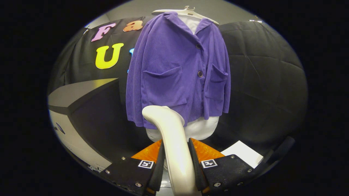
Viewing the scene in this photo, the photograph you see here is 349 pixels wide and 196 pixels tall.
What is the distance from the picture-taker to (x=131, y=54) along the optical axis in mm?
686

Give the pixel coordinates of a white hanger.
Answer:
(185, 11)

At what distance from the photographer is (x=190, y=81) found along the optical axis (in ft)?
0.983

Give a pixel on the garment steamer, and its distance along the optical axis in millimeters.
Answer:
(174, 147), 102 millimeters

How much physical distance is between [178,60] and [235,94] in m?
0.639

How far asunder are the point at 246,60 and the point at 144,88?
0.790 metres

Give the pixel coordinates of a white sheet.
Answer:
[243,153]

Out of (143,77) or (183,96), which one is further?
(183,96)

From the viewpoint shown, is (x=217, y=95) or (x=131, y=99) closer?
(x=131, y=99)

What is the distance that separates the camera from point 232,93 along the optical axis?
68.0cm

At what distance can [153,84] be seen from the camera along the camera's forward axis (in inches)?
11.10

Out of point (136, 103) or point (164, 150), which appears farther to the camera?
point (136, 103)

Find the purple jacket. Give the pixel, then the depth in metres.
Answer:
[178, 74], 0.288 metres

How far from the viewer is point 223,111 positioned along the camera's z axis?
0.406 metres

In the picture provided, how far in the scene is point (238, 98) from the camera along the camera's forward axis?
631 millimetres

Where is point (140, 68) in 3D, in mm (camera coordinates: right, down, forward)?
(-123, -124, 259)

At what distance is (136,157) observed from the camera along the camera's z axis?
79mm

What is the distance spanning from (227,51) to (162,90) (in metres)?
0.852

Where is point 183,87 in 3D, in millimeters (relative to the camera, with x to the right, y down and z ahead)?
(22, -53, 305)

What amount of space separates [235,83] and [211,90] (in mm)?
512

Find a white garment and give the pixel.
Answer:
(201, 129)

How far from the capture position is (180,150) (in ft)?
0.322
